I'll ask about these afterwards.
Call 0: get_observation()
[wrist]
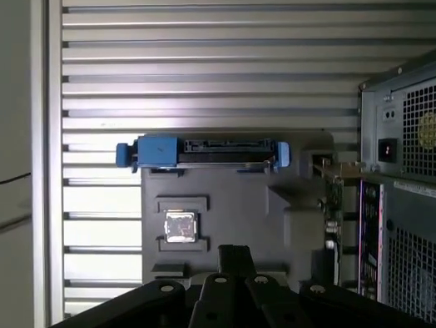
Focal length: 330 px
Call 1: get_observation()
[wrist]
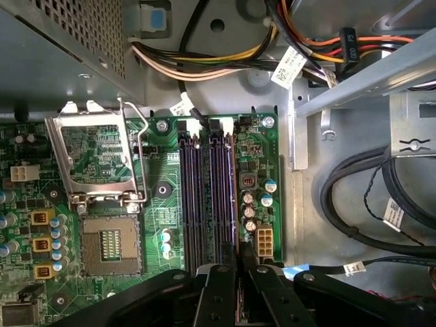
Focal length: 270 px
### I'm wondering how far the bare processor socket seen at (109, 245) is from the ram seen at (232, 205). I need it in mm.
89 millimeters

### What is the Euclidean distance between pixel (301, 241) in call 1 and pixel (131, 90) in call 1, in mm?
158 millimeters

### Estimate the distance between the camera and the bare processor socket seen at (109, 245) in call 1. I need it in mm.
184 millimeters

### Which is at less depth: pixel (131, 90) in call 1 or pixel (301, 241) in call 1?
pixel (131, 90) in call 1

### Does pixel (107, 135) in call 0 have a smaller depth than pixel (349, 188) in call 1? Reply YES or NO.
NO

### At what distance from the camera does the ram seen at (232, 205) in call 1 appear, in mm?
174 millimeters

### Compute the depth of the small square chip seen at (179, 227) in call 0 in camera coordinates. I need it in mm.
357 millimeters

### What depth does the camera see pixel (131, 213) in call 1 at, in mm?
183 millimeters

